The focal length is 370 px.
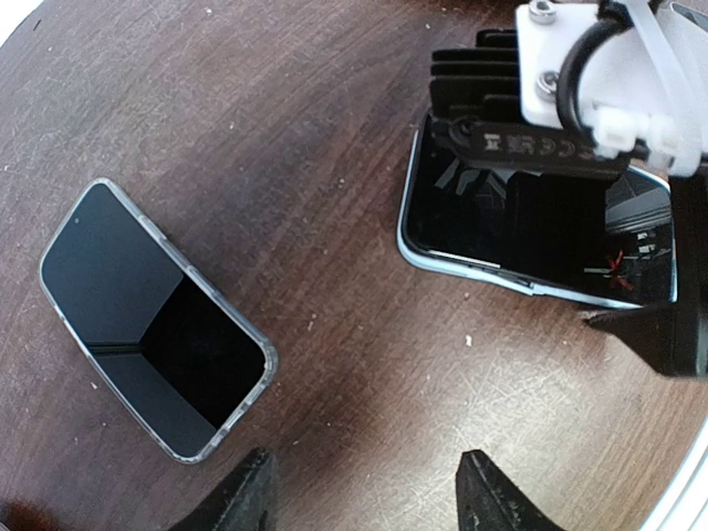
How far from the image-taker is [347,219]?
0.169 metres

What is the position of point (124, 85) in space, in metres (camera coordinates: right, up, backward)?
(-0.162, 0.129, -0.193)

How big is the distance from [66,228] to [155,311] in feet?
0.275

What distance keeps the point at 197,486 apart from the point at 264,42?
0.250m

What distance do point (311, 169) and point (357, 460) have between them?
13.7cm

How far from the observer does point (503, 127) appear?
73mm

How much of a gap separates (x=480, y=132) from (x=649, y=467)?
196 mm

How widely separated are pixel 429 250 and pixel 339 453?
0.096m

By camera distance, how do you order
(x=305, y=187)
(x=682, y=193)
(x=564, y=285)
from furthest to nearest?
(x=305, y=187)
(x=564, y=285)
(x=682, y=193)

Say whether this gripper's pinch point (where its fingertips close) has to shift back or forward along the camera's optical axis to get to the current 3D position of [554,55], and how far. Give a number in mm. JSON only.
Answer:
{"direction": "back", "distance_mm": 27}

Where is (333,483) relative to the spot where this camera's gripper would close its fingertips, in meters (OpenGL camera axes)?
(-0.015, -0.040, -0.056)

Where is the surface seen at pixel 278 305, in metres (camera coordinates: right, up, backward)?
(-0.039, -0.013, -0.164)

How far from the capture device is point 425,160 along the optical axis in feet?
0.521

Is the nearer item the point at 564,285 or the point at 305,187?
the point at 564,285

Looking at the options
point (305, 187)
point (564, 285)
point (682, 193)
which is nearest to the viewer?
point (682, 193)

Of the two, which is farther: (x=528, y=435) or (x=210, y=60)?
(x=210, y=60)

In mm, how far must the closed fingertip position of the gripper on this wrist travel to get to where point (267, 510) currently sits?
30

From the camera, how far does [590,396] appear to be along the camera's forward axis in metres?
0.150

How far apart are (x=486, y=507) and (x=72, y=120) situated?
31.0cm

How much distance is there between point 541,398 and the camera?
5.96 inches

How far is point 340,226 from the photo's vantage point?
16.9cm

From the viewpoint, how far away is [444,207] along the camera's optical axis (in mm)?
155

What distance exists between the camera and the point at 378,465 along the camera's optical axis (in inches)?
5.92

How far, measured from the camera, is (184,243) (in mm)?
171

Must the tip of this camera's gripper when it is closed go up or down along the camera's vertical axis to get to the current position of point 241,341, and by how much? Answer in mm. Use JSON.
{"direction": "up", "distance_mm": 25}

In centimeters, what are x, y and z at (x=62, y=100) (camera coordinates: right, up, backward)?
(-22.9, 13.5, -19.6)

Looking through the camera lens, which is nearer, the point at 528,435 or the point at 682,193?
the point at 682,193
